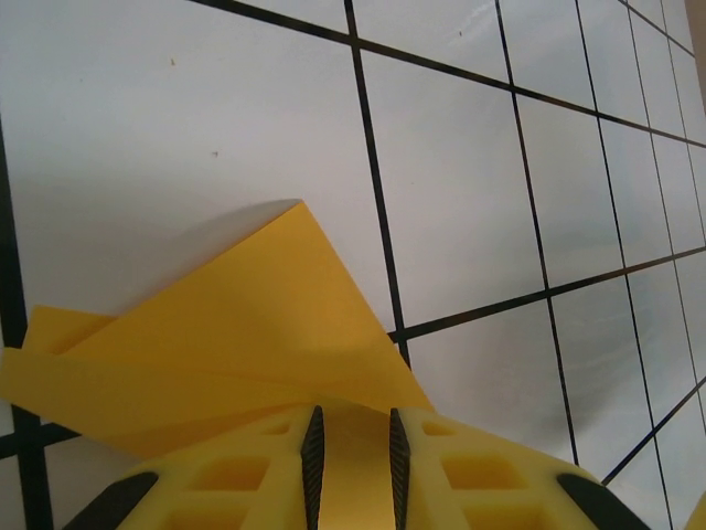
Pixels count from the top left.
the surface at (579, 74) camera distance: 26.3 centimetres
viewer distance to the surface at (623, 271): 26.8 centimetres
real distance the surface at (183, 353) to the surface at (579, 74): 27.8 centimetres
